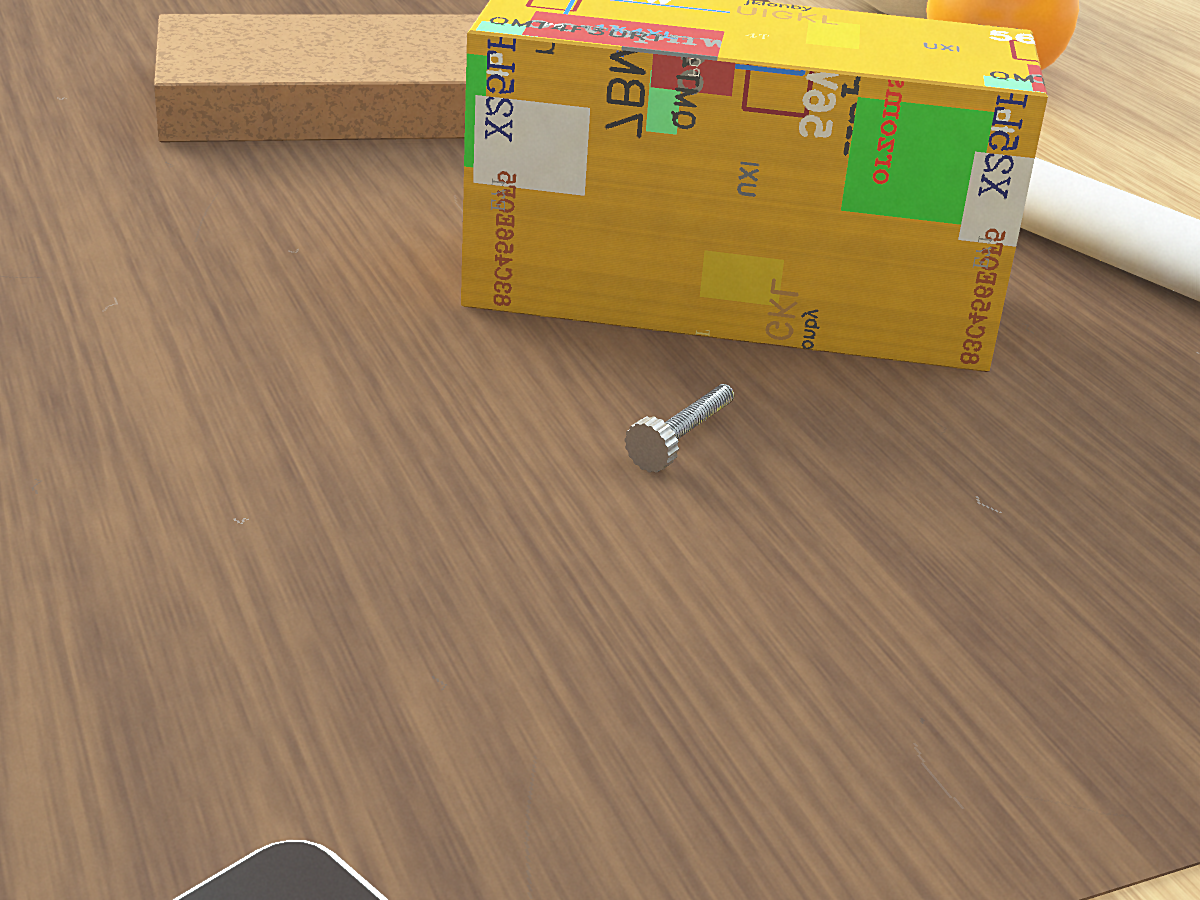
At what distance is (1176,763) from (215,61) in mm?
438

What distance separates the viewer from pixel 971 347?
0.506 m

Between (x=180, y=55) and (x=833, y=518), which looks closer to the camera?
(x=833, y=518)

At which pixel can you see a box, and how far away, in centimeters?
(310,77), 62.5 centimeters

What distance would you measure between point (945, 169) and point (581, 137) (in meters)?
0.105

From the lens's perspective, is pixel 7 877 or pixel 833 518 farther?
pixel 833 518

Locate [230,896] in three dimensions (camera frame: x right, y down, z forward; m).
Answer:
(-0.067, 0.081, 0.304)

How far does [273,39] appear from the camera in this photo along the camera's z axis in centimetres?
65.9

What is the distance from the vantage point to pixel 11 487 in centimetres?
42.5

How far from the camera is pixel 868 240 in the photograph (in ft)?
1.618

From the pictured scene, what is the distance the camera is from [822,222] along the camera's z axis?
1.615 ft

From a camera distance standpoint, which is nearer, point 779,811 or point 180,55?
point 779,811

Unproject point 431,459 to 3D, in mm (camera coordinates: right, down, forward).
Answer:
(-45, 3, 448)

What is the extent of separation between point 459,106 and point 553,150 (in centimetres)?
15.5

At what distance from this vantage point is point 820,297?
1.656 ft

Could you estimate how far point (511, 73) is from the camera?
48.3cm

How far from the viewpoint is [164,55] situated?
63.5 centimetres

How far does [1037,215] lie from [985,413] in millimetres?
126
